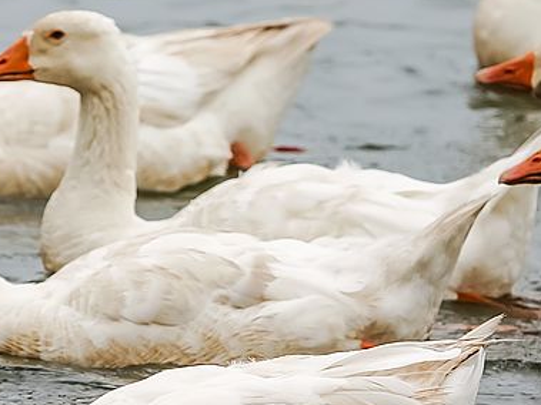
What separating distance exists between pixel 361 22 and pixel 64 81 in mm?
5263

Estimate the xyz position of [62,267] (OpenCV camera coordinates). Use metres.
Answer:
(-1.13, 0.35, 13.05)

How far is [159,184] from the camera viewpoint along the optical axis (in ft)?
48.6

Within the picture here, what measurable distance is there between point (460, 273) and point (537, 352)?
752 mm

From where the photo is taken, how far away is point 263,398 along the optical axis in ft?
31.2

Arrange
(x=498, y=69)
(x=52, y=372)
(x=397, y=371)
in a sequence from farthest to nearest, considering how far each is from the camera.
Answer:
(x=498, y=69), (x=52, y=372), (x=397, y=371)

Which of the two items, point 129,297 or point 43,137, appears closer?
point 129,297

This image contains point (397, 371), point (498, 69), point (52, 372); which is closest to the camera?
point (397, 371)

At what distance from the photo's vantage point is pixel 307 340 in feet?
37.0

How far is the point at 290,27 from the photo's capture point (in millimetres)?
14969

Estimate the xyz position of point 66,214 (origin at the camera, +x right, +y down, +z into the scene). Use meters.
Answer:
(-1.10, 0.07, 12.94)

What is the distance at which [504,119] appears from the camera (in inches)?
637

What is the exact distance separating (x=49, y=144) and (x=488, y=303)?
10.8ft

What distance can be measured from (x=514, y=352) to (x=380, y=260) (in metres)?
0.90

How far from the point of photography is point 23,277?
13.3 meters

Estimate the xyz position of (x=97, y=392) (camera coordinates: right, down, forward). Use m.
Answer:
(-0.81, 0.90, 11.33)

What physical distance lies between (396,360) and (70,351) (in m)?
2.25

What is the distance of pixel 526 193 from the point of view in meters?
12.3

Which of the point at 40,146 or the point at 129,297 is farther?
the point at 40,146

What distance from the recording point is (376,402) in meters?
9.61

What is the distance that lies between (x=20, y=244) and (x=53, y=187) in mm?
807

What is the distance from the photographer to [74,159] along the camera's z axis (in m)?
13.0

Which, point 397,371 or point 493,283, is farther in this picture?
point 493,283
